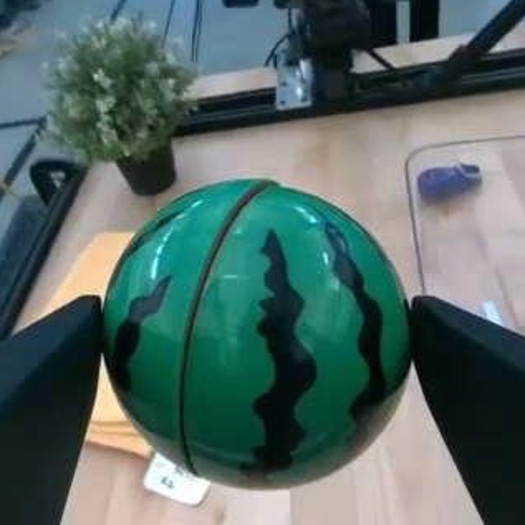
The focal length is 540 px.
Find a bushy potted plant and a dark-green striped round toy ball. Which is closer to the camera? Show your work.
Bushy potted plant: at (120, 80), depth ~ 56.3 cm
Dark-green striped round toy ball: at (255, 341), depth ~ 8.7 cm
Compare the depths: 8.7 < 56.3
Closer to the camera: dark-green striped round toy ball
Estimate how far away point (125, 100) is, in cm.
56.9
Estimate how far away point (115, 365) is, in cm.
9.8
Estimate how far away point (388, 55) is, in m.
0.801
